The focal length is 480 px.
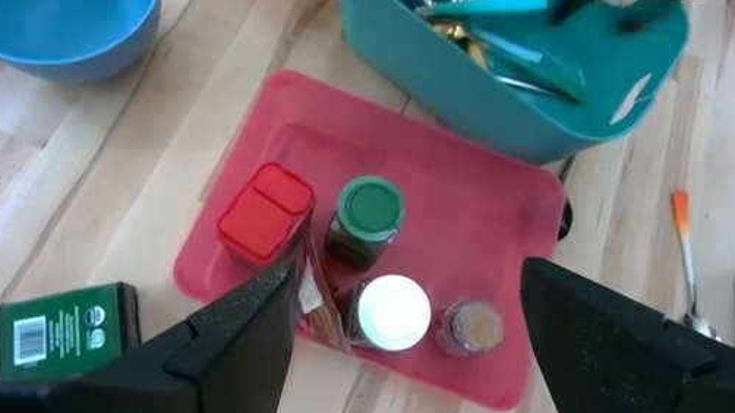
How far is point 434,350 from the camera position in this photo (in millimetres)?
387

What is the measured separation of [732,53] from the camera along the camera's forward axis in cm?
54.1

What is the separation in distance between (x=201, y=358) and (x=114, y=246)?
35.8 centimetres

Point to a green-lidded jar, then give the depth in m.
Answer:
(371, 214), 0.301 m

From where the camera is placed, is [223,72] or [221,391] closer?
[221,391]

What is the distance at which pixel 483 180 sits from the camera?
0.416 m

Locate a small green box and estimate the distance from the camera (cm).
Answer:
[54, 333], 32.3 cm

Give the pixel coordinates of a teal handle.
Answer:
(511, 8)

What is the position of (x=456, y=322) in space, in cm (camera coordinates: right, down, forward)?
(6.4, 8.5, 34.7)

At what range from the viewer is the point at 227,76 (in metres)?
0.430

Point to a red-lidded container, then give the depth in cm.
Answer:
[264,210], 31.7 cm

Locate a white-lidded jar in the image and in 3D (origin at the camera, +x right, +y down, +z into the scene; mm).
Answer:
(394, 311), at (16, 62, 286)

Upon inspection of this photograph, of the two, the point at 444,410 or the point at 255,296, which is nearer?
the point at 255,296

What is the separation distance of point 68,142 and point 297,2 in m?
0.245

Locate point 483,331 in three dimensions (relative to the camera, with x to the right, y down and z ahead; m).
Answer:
(0.083, 0.090, 0.341)

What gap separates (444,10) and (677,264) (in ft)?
1.084

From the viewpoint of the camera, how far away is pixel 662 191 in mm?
469

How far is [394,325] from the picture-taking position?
28.3 centimetres

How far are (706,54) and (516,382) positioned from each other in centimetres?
45.6

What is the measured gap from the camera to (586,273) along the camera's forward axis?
43.1cm

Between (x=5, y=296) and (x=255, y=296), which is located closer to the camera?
(x=255, y=296)

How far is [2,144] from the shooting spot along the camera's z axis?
38.2 centimetres

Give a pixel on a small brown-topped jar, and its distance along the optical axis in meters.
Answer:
(472, 328), 0.342 meters
